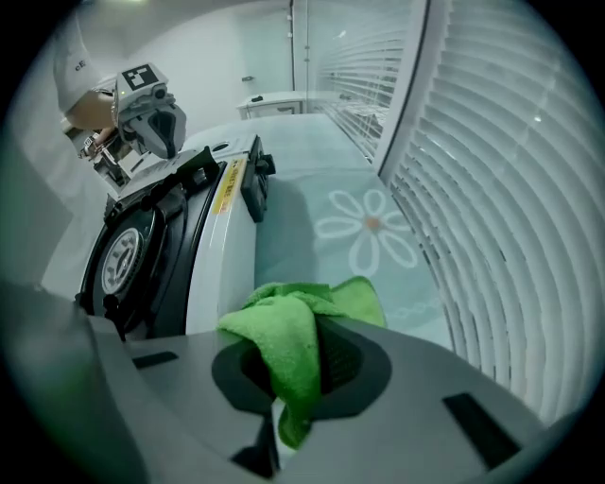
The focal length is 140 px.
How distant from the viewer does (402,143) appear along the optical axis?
0.620 ft

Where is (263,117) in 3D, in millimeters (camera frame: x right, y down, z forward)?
(-172, -521, 474)

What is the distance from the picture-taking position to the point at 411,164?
0.189 metres

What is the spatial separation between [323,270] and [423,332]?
0.463 ft

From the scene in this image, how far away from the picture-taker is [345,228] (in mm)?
189

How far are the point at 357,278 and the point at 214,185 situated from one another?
0.175m

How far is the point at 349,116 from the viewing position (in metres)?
0.343

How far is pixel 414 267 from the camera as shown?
0.521 feet

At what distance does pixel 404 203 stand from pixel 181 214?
12.05 inches

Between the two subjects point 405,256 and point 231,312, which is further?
point 405,256

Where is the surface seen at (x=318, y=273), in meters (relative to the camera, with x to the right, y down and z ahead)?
(0.015, 0.036, 0.158)

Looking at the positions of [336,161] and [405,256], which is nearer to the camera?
[405,256]

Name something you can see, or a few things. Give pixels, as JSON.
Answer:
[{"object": "cloth", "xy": [288, 330]}]

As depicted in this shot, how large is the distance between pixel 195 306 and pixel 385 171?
332mm

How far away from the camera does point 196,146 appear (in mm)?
368

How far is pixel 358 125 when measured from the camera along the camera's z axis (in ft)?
0.999

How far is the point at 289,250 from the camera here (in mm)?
173

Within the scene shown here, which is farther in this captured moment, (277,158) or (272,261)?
(277,158)
